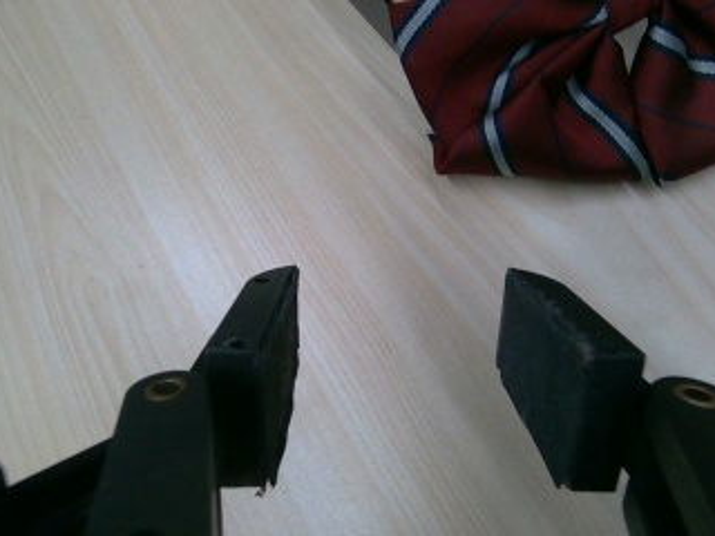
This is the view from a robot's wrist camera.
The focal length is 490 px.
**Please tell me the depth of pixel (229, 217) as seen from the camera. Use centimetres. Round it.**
~20 cm

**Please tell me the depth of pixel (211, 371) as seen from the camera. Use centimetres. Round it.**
~7 cm

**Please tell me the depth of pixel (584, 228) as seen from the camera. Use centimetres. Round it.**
~17 cm

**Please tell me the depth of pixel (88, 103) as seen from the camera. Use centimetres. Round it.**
~22 cm

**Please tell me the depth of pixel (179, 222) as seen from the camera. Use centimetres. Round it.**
~20 cm

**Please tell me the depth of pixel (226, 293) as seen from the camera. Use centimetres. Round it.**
~19 cm

